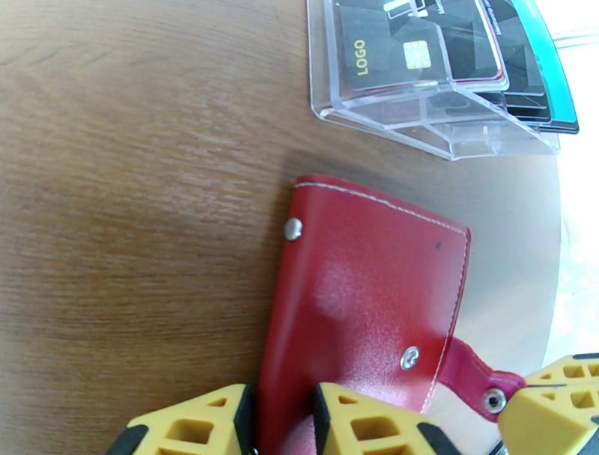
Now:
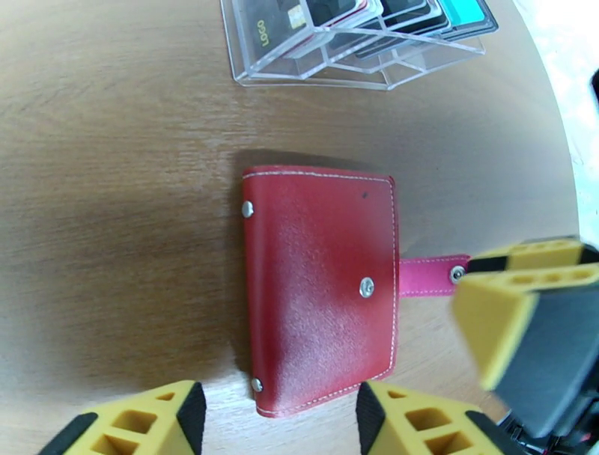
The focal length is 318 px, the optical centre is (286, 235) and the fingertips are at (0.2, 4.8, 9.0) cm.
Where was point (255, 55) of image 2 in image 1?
[345, 83]
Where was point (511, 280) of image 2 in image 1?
[572, 402]
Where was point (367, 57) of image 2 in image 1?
[458, 126]
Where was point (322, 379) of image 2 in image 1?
out of view
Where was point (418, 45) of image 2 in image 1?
[511, 128]
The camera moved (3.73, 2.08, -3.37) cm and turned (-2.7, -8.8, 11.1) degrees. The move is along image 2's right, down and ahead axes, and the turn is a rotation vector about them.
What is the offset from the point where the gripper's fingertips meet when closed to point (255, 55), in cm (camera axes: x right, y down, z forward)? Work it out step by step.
In image 1: (345, 83)
Lens distortion: small
Without the rotation = (345, 83) rotated by (2.7, 8.8, -11.1) degrees = (365, 44)
Shift in x = 365 - 255 = 110 px
Pixels from centre = 365 - 286 = 79 px
Depth = (focal length * move right - pixels from centre * move ahead) / shift = (318 * 3.73 - 79 * (-3.37)) / 110 = (1186.14 - (-266.23)) / 110 = 1452.37 / 110 = 13.2 cm
Right of the camera ~ -1.5 cm
Down from the camera ~ -8.6 cm
From the fingertips = (right, down, depth) - fingertips = (-1.5, -8.6, 13.2) - (0.2, 4.8, 9.0) = (-1.7, -13.4, 4.2) cm
Is that point where the fingertips would close? no
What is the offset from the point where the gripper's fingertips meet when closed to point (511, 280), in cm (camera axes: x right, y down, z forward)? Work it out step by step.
In image 1: (572, 402)
Lens distortion: too large to triangulate
Depth ~ 8.4 cm
Right of the camera ~ 7.6 cm
Down from the camera ~ 1.5 cm
From the fingertips = (right, down, depth) - fingertips = (7.6, 1.5, 8.4) - (0.2, 4.8, 9.0) = (7.4, -3.3, -0.6) cm
Is that point where the fingertips would close? no
